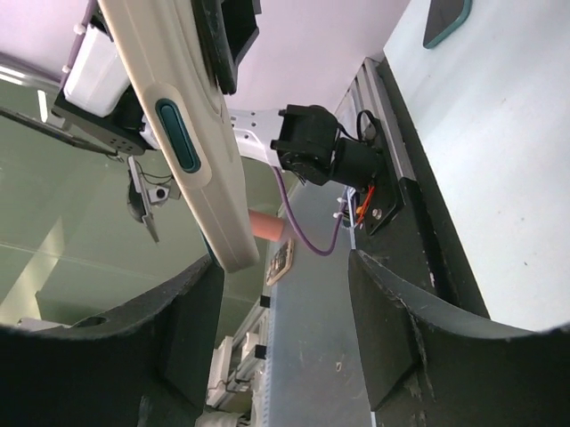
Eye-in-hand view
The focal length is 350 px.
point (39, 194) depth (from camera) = 120.6 cm
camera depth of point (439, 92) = 41.5 cm
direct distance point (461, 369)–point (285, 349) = 64.2 cm
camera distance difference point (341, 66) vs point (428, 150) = 30.1 cm
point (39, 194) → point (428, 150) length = 131.1 cm
